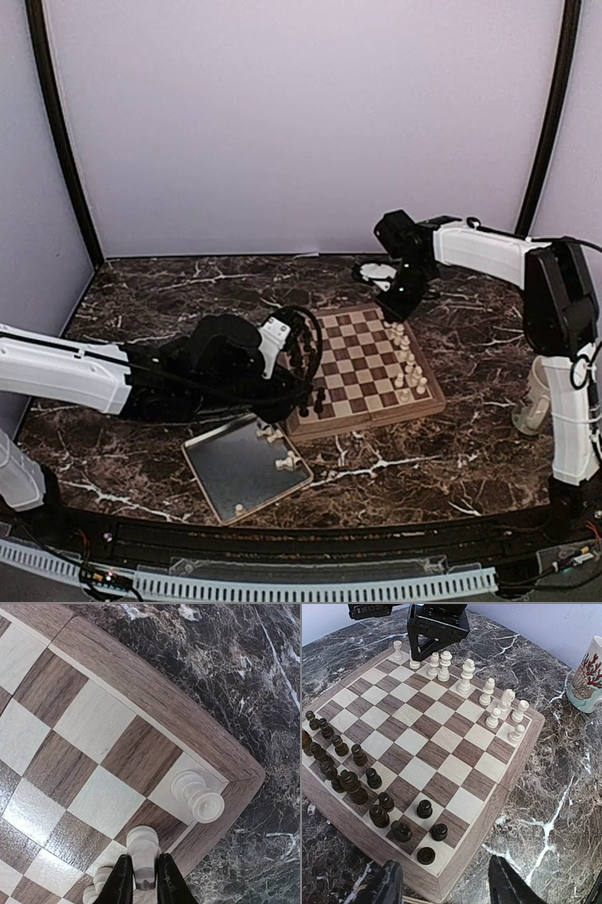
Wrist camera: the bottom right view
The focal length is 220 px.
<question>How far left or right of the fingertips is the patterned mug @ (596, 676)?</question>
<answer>About 272 millimetres to the right.</answer>
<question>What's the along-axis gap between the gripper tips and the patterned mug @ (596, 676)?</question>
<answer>264 millimetres in the pointing direction.</answer>
